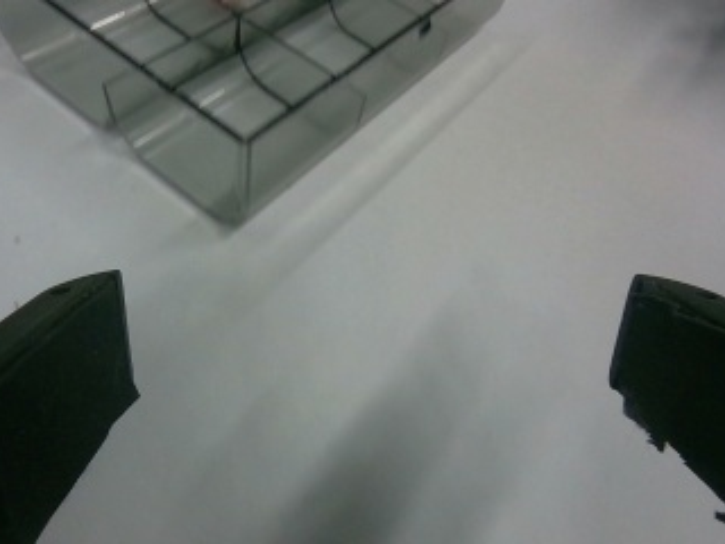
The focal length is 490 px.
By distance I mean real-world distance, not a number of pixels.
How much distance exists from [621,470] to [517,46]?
20.3 cm

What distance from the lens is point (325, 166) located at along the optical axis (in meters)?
0.19

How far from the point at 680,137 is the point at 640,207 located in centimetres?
6.1

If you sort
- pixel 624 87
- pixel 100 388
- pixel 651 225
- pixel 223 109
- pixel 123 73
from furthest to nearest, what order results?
pixel 624 87 > pixel 651 225 > pixel 223 109 > pixel 123 73 > pixel 100 388

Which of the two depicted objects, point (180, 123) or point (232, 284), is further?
point (180, 123)

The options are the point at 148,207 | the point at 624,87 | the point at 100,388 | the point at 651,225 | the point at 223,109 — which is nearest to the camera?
the point at 100,388

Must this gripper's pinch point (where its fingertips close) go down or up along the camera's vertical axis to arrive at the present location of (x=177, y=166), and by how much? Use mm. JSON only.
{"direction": "up", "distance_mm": 45}

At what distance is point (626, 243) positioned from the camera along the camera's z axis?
20.1cm

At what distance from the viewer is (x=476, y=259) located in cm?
18.0

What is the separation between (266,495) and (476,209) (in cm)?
12.6

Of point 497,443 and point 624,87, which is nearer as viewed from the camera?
point 497,443

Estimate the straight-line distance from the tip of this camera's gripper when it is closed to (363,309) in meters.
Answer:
0.05

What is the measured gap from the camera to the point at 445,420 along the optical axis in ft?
0.48

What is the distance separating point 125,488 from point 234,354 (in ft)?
0.14

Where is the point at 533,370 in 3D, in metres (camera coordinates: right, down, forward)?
(0.055, 0.032, 0.163)

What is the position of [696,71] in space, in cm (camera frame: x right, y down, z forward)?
(18.1, -10.9, 28.1)

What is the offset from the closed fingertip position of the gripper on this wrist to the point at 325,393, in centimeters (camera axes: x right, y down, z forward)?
(-1.2, 2.8, 2.9)

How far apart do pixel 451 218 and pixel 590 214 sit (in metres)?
0.06

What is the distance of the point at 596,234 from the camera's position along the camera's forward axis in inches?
7.89

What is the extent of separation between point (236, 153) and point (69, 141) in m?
0.08

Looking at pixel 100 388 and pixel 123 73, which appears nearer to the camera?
pixel 100 388

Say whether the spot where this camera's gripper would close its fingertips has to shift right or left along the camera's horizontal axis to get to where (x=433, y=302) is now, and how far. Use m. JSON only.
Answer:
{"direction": "right", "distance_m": 0.023}

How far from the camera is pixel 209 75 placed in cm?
19.0

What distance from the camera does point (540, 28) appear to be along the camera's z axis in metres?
0.27

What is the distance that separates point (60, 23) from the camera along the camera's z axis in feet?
0.46

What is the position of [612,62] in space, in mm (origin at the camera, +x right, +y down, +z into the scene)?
(131, -110, 268)

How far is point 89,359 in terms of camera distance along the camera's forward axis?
0.07 meters
